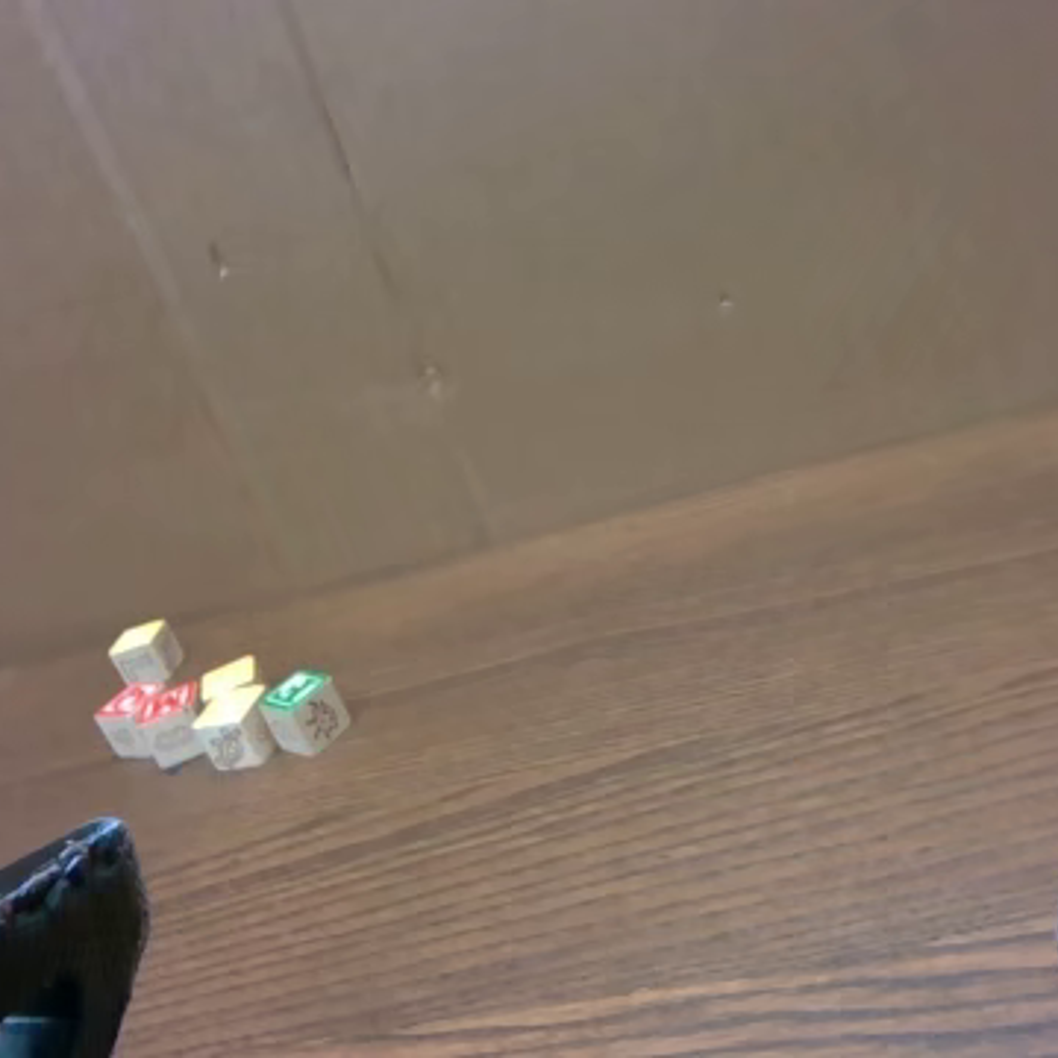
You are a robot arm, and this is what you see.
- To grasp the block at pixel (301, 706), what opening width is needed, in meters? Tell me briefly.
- 0.038 m
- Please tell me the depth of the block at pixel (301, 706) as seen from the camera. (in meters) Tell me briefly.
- I'd estimate 0.479 m.
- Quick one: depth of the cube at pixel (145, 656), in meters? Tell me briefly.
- Close to 0.607 m.
